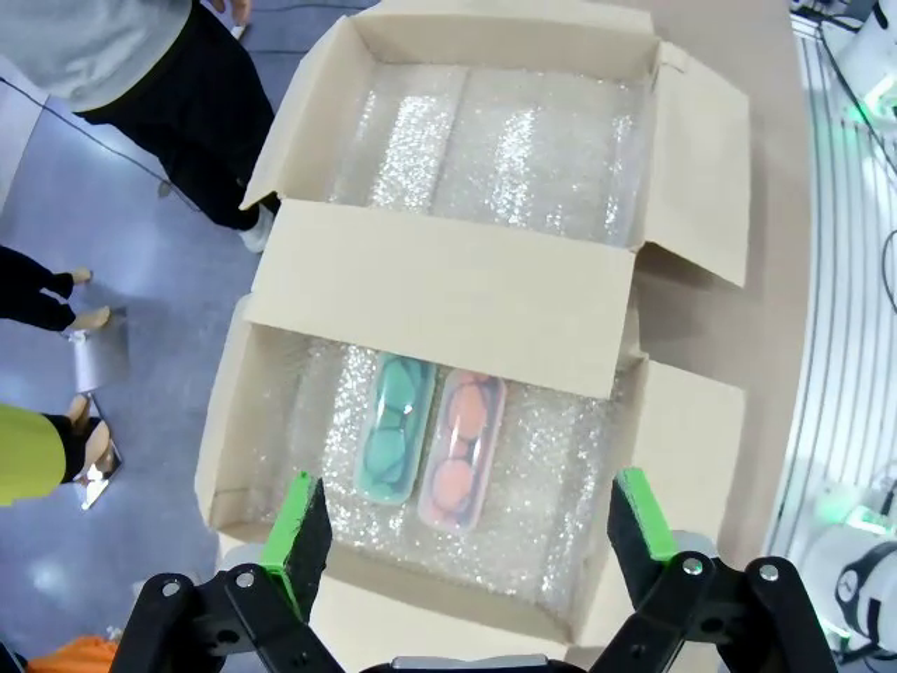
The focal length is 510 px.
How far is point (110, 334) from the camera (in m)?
1.734
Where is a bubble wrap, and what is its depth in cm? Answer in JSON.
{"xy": [555, 435], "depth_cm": 49.1}
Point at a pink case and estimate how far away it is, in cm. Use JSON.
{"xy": [471, 405], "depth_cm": 51.2}
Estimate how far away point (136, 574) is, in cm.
155.9
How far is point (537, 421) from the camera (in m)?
0.496
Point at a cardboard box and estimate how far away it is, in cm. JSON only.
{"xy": [547, 332], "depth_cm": 40.8}
